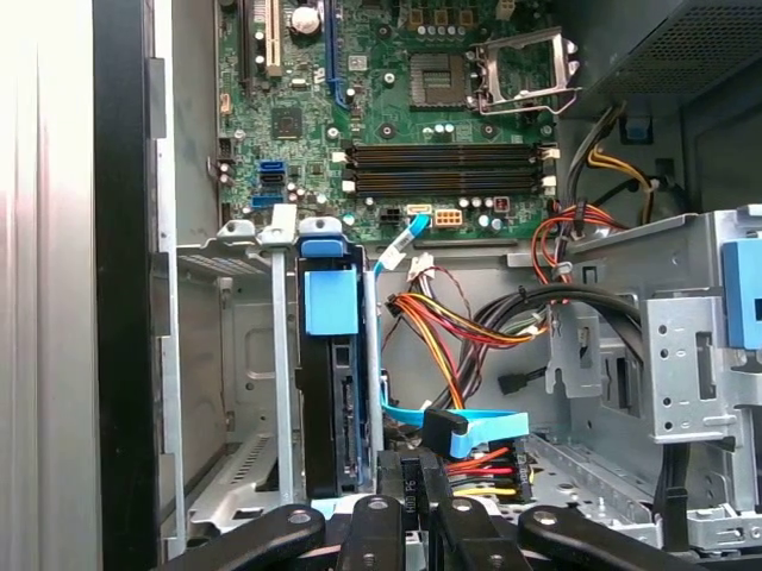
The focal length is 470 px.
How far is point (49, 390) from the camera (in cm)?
33.6
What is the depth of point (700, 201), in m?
0.35
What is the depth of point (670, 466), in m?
0.21
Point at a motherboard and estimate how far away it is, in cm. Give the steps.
Pixel: (353, 121)
Edge pixels: (219, 122), (554, 122)
Span in pixels = 554 - 219 = 335 px
True span ≈ 24.6 cm
Distance from the camera = focal length · true span / span in pixels = 470 · 24.6 / 335 = 34.5 cm
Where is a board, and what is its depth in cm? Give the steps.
Pixel: (287, 118)
Edge pixels: (219, 121), (553, 121)
Span in pixels = 553 - 219 = 334 px
True span ≈ 24.5 cm
Distance from the camera = focal length · true span / span in pixels = 470 · 24.5 / 334 = 34.5 cm
